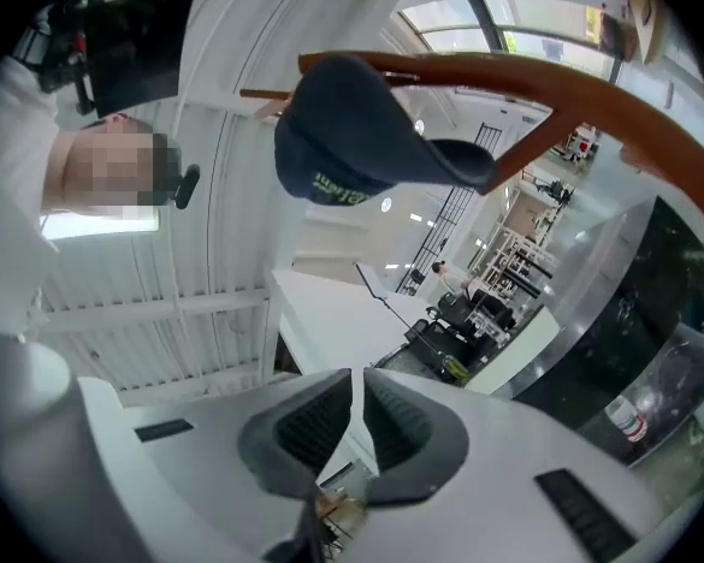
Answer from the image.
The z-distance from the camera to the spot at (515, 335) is 52 cm.
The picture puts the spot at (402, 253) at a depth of 805 cm.
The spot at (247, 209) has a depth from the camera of 161 cm.
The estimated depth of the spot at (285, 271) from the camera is 205 cm.
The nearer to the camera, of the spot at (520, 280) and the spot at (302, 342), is the spot at (302, 342).
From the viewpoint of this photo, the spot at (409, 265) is 823 cm away.
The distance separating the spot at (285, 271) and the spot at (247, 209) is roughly 79 cm.
